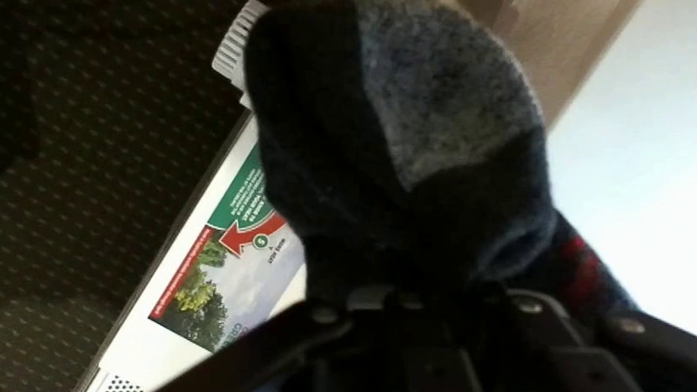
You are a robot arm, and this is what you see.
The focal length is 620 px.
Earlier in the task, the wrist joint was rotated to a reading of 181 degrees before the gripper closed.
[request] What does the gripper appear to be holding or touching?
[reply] A dark and grey fabric item
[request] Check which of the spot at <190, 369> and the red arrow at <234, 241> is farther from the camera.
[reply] red arrow at <234, 241>
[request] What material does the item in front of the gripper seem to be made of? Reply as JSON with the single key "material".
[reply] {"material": "fabric"}
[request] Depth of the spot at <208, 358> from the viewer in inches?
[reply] 4.1
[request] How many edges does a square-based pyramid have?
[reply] Eight edges
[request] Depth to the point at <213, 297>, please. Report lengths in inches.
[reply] 17.6
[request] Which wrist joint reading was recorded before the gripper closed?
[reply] The wrist joint reading was 181 degrees.
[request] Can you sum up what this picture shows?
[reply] A gripper at the bottom of the view holds a dark and grey piece of soft fabric, in front of a white appliance-like object with a colourful printed label, with a dark speckled surface on the left.
